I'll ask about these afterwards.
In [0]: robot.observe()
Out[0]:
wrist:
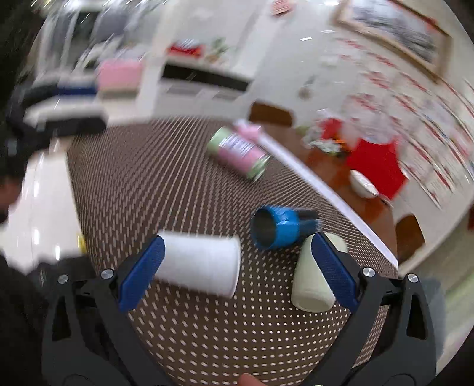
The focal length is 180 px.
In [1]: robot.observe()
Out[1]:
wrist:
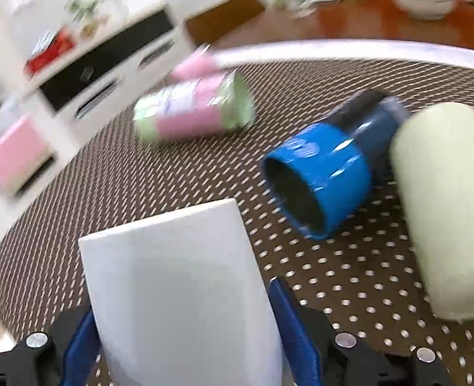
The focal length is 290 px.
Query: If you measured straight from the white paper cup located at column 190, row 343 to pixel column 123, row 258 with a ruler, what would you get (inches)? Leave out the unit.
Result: 1.3
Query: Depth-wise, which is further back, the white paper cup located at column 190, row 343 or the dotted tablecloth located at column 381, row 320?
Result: dotted tablecloth
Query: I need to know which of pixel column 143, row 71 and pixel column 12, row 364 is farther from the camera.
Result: pixel column 143, row 71
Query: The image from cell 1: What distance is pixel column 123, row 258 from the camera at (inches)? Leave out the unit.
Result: 3.2
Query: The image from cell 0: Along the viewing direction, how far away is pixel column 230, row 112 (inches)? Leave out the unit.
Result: 63.9
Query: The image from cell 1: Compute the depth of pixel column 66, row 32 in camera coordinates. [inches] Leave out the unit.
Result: 44.0
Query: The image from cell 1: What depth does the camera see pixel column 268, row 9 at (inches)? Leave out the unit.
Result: 34.3
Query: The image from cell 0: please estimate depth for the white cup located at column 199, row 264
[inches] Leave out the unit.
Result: 6.4
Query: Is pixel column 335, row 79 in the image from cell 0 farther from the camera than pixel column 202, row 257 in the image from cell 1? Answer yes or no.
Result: Yes.
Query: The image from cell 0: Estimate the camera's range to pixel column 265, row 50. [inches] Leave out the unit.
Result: 53.1
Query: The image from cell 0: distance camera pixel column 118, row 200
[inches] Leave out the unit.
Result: 9.3
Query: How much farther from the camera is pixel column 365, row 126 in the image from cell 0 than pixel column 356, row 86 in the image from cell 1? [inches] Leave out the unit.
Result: 26.6
